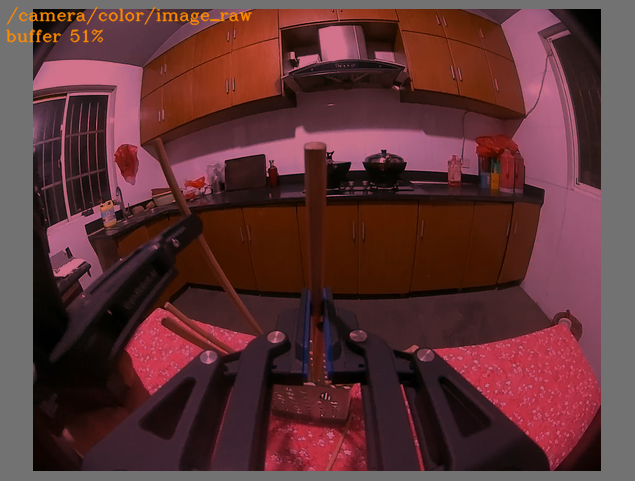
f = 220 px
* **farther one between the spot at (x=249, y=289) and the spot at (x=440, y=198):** spot at (x=249, y=289)
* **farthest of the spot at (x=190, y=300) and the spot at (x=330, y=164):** spot at (x=190, y=300)
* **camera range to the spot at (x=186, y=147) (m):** 1.9
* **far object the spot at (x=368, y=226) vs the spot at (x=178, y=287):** spot at (x=178, y=287)
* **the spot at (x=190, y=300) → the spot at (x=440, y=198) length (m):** 2.0
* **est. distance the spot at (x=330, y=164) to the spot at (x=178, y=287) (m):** 1.6
